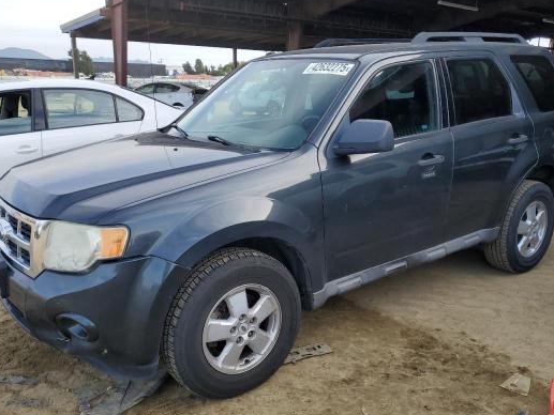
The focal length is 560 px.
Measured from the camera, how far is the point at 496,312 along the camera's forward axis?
383 cm

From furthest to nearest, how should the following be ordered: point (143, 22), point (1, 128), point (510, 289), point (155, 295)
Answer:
1. point (143, 22)
2. point (1, 128)
3. point (510, 289)
4. point (155, 295)

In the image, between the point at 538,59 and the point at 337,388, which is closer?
the point at 337,388

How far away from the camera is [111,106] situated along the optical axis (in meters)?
6.10

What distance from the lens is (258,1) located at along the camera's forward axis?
2013cm

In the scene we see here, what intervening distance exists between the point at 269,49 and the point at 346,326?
28210mm

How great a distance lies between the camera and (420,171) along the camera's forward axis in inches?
137

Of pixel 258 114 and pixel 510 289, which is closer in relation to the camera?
pixel 258 114

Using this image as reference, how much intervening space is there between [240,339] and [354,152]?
1157 mm

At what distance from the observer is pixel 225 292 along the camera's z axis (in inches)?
104

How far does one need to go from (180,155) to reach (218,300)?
0.90 m

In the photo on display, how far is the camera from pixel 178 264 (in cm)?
248

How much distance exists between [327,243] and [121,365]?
124cm

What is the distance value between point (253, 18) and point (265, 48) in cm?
897

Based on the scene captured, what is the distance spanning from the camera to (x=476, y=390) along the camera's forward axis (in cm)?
287

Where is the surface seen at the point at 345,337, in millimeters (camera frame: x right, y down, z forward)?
(436, 827, 3491)

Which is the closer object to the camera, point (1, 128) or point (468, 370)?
point (468, 370)

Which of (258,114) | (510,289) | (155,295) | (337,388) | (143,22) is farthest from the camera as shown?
(143,22)

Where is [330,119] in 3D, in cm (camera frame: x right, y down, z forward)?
(30, -49, 311)

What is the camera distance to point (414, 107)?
11.7ft

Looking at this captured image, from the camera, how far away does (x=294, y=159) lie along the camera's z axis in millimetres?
2948

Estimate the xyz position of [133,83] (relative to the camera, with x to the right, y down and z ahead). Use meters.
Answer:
(-6.64, -5.72, 26.19)

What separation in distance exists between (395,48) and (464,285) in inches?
76.7
